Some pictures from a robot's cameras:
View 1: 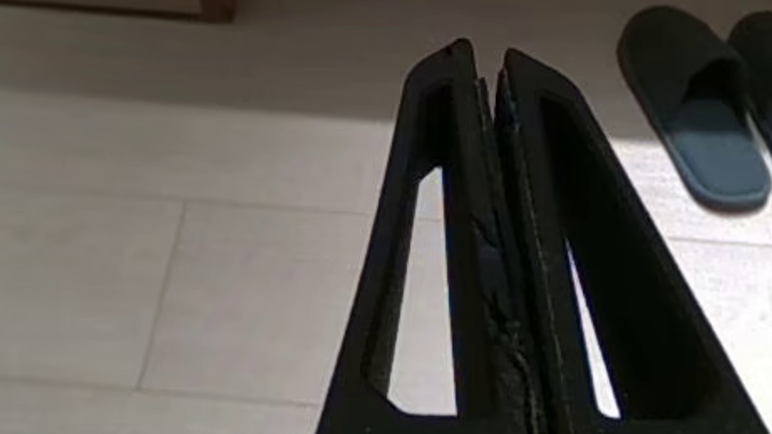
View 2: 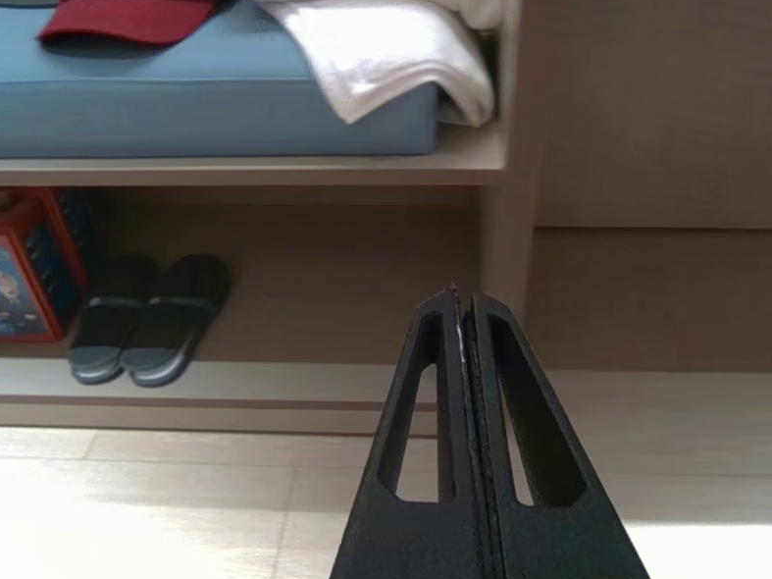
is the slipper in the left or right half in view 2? Left.
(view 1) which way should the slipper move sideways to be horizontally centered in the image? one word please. Left.
